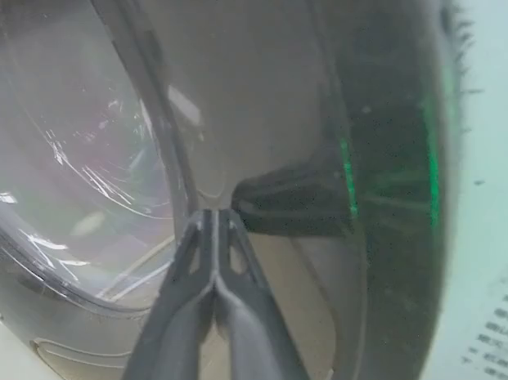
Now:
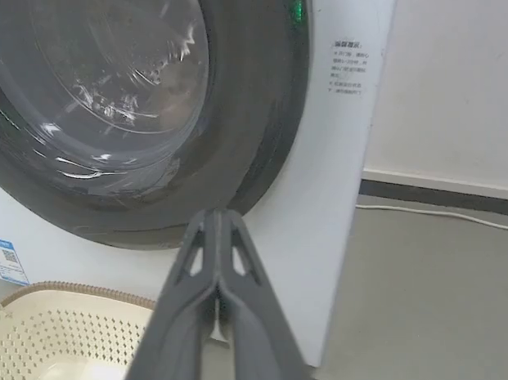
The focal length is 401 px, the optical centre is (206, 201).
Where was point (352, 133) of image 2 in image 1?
out of view
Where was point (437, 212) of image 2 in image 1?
out of view
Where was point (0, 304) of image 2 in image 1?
out of view
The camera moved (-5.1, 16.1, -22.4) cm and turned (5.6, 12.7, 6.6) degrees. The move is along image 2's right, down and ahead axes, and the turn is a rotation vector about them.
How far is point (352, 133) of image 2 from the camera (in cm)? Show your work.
In image 1: out of view, so can't triangulate
Estimated depth: about 38.3 cm
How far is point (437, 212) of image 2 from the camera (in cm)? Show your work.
In image 1: out of view, so can't triangulate
Estimated depth: about 93.9 cm
